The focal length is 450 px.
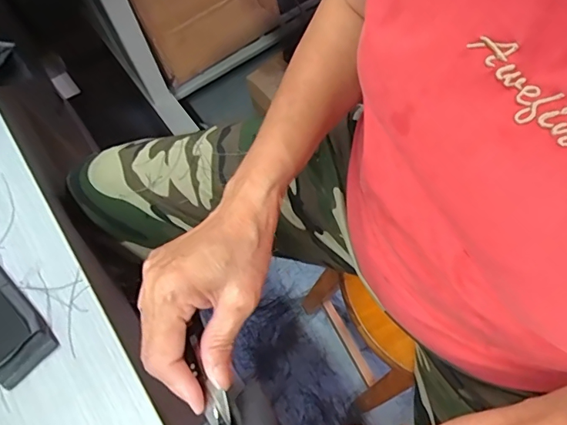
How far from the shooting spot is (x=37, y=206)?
441 mm

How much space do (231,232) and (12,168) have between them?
0.279 meters

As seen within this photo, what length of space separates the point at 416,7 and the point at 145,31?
3.101 ft

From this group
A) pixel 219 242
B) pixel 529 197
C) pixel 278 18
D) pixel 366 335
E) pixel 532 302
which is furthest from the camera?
pixel 278 18

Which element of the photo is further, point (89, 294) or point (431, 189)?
point (89, 294)

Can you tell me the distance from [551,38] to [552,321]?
5.64 inches

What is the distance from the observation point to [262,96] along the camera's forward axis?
112.8cm

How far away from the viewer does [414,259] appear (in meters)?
0.325

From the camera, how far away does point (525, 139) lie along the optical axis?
20.5cm

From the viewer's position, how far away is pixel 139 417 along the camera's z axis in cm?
36.4

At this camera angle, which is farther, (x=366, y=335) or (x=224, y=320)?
(x=366, y=335)

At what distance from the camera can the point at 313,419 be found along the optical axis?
1.032m

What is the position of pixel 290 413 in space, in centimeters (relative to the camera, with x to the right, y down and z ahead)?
(1.9, 43.3, 101.6)

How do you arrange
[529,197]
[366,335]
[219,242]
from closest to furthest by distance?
[529,197] < [219,242] < [366,335]

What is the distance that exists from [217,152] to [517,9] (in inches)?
13.21

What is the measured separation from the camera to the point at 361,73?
0.291 meters

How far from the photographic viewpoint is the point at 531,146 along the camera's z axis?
0.667 ft

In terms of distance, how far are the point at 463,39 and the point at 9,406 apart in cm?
40.8

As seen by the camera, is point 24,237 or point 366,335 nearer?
point 24,237

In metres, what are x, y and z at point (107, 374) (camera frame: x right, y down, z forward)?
(-0.137, 0.127, 0.378)

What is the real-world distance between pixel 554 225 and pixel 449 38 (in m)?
0.105

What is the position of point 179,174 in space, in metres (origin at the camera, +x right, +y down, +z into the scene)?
(-0.106, -0.040, 0.474)

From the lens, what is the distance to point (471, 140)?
230 millimetres
